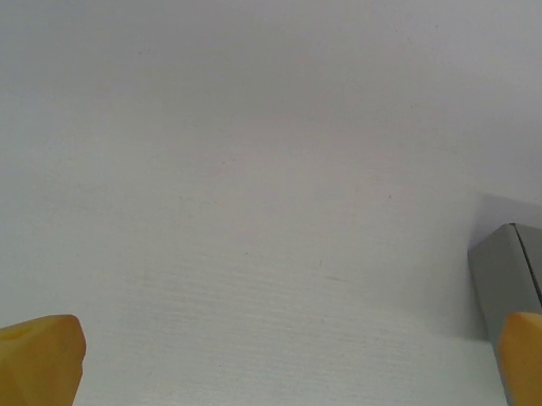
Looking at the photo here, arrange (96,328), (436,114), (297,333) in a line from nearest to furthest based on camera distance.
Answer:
(96,328) → (297,333) → (436,114)

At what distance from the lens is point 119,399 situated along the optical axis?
0.23m

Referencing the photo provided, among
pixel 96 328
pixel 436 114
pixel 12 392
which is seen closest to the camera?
pixel 12 392

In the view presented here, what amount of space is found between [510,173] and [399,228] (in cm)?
10.3

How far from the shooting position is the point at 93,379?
229 millimetres

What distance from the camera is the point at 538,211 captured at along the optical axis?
12.12 inches

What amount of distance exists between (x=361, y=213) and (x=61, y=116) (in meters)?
0.19

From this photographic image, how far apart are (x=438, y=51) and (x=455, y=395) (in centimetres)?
24.1

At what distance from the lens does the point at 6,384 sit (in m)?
0.07

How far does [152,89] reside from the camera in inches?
9.68

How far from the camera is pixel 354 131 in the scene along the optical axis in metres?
0.28

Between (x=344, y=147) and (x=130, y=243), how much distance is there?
0.478 feet

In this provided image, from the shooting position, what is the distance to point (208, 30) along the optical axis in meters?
0.26

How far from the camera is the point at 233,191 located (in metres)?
0.25

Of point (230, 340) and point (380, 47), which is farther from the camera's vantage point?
point (380, 47)

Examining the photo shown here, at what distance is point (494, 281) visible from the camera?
0.26 metres

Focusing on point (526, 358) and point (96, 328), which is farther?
point (96, 328)

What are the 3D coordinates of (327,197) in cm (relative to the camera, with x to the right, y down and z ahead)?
(3.7, -0.4, 26.8)

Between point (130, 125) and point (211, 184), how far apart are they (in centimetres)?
5.8

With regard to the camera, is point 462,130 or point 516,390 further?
point 462,130

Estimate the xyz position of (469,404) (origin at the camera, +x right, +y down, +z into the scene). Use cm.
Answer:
(13.4, 13.6, 28.3)

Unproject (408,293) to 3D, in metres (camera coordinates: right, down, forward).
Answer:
(0.091, 0.060, 0.277)

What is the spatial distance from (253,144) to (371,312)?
131 mm
